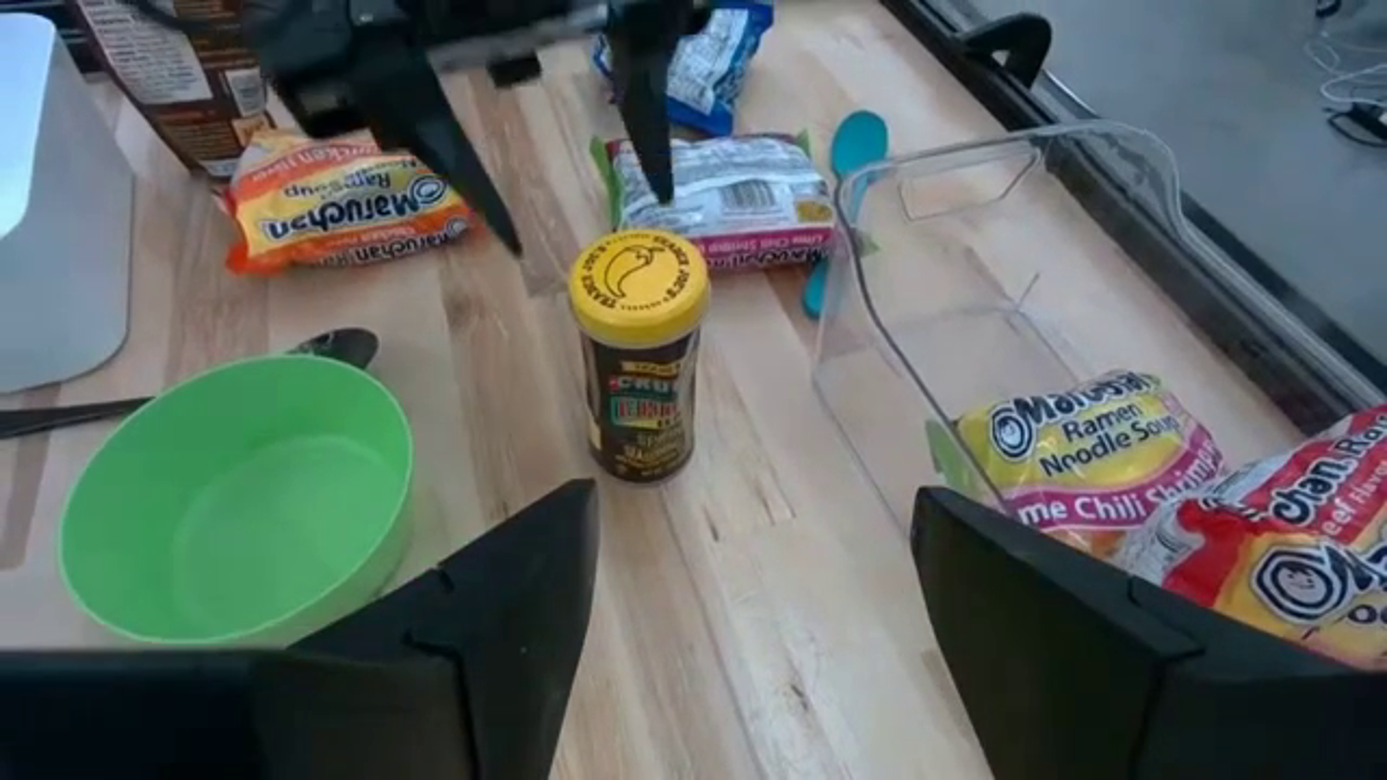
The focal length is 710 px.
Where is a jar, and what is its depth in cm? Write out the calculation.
Location: (636, 356)
Edge pixels: (584, 356), (696, 356)
Apparent span = 696 - 584 = 112 px
True span ≈ 4.1 cm
Distance = focal length * true span / apparent span = 710 * 4.1 / 112 = 26.0 cm
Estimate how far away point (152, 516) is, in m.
0.279
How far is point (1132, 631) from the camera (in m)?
0.063
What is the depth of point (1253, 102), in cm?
234.3
